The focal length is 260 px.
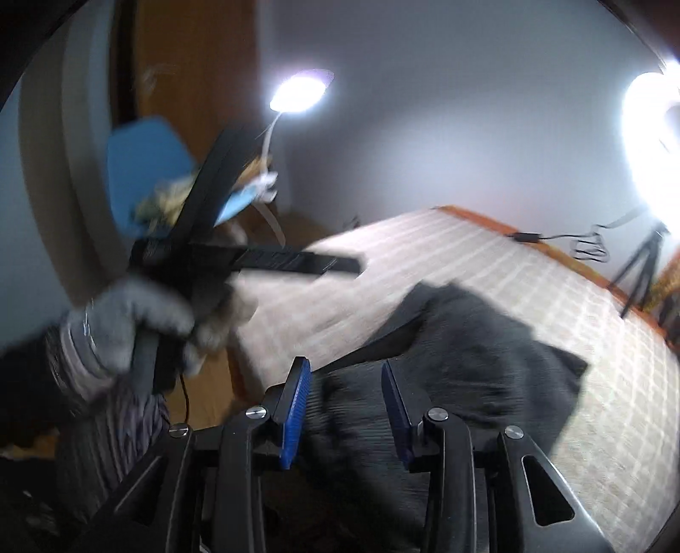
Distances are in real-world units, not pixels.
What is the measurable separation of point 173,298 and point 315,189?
1.258 m

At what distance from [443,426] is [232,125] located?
19.7cm

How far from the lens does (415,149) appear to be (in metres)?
0.678

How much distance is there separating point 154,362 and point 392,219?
1.775 feet

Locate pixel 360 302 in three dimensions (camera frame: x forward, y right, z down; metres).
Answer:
(0.337, 0.022, 0.011)

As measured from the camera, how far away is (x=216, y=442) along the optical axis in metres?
0.067

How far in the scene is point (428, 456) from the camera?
0.063 metres

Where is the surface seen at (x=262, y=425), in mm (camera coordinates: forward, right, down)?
(72, -25, 41)

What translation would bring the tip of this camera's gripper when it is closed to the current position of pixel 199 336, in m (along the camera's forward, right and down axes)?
(0.028, -0.098, -0.008)

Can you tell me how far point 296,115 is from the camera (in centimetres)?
110.6

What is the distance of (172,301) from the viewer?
0.134m

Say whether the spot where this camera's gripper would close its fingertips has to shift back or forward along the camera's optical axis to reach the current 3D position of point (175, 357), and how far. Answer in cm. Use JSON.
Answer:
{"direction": "forward", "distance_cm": 2.6}

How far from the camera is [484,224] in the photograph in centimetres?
54.3

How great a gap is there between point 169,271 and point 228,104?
4.576ft

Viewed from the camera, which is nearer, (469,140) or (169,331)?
(169,331)

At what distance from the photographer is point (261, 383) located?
24.2cm

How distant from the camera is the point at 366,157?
2.848 feet

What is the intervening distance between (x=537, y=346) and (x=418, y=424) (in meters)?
0.216

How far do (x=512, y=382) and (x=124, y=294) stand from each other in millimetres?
290

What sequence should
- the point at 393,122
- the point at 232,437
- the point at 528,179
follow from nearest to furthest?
the point at 232,437
the point at 528,179
the point at 393,122

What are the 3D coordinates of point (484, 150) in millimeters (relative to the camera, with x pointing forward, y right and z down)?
(497, 345, -349)

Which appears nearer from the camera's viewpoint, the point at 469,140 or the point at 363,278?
the point at 363,278

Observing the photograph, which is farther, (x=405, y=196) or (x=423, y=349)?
(x=405, y=196)

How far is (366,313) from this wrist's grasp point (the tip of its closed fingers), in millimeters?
192

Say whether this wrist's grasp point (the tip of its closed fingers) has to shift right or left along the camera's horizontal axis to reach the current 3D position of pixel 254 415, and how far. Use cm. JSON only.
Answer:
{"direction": "left", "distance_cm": 3.0}

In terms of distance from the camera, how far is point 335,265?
7.41 inches

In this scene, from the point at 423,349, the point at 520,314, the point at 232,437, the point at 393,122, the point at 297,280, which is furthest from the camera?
the point at 393,122
